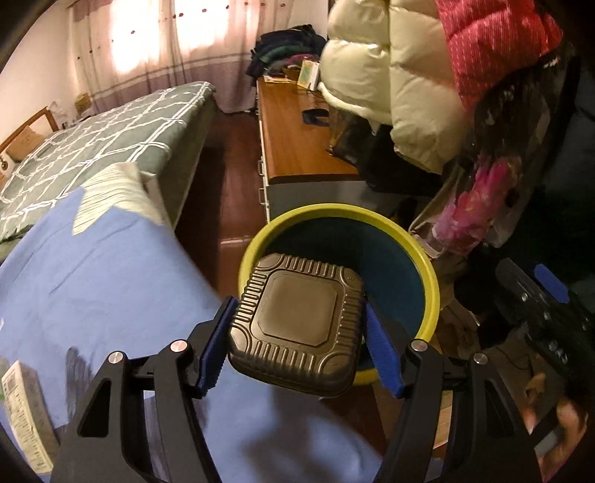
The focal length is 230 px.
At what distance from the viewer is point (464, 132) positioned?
0.644 ft

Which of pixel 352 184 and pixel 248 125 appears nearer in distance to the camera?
pixel 352 184

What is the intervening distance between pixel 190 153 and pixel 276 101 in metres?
0.56

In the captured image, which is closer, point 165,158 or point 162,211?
point 162,211

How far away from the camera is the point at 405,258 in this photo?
292 millimetres

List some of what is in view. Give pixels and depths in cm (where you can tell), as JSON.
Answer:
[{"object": "blue-covered table", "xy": [104, 282], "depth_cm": 16.6}, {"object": "wooden cabinet", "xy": [294, 141], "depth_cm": 71.7}, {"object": "printed paper box", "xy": [22, 401]}, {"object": "bed", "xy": [104, 130]}, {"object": "dark ribbed square plastic container", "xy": [298, 327], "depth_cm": 9.4}, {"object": "yellow-rimmed dark bin", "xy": [428, 271], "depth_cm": 25.4}]

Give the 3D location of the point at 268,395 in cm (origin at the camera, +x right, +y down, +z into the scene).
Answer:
(-1.8, 10.3, 13.0)

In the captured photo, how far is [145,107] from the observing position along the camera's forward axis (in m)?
1.15

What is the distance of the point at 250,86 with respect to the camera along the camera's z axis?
2.16 meters

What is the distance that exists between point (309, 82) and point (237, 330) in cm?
157.4

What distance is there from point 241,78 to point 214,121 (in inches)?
24.44

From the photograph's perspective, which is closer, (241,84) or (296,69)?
(296,69)

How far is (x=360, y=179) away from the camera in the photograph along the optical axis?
2.015ft

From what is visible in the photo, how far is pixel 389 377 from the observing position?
0.07 metres

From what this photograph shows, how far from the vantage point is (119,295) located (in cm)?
16.1

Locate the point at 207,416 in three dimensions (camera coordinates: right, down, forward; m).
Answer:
(-0.060, 0.117, 0.114)

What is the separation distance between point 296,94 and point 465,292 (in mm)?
1327

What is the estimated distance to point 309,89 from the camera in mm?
1239
